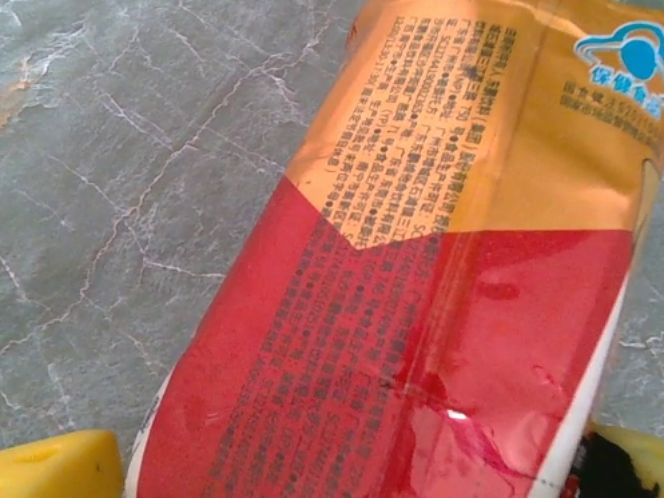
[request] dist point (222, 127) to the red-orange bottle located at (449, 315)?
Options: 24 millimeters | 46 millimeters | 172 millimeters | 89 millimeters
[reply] 89 millimeters
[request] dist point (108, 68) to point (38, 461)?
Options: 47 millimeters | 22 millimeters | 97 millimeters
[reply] 97 millimeters
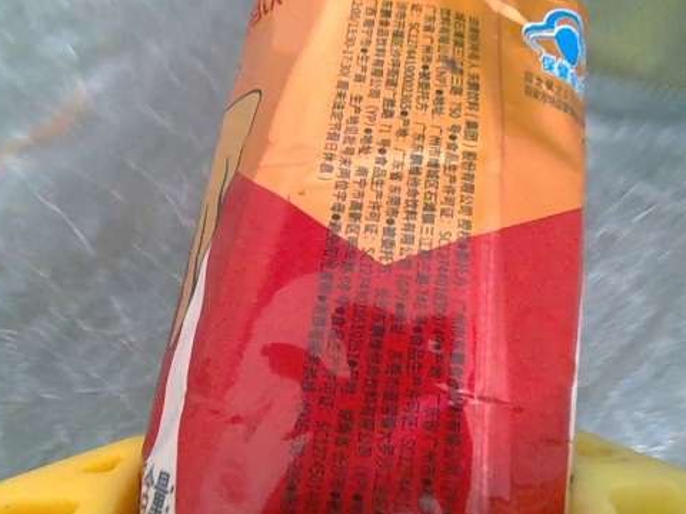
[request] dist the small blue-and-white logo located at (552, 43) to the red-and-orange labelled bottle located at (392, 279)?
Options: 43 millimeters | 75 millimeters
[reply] 43 millimeters
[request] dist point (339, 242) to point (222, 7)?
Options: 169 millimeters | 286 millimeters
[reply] 169 millimeters
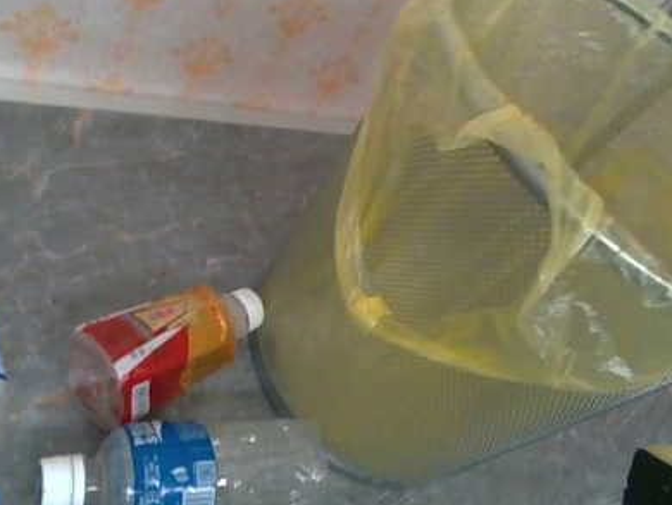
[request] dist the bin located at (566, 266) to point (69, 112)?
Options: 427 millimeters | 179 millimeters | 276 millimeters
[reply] 427 millimeters
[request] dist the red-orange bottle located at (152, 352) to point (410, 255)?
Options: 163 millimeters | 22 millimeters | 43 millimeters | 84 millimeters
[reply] 163 millimeters
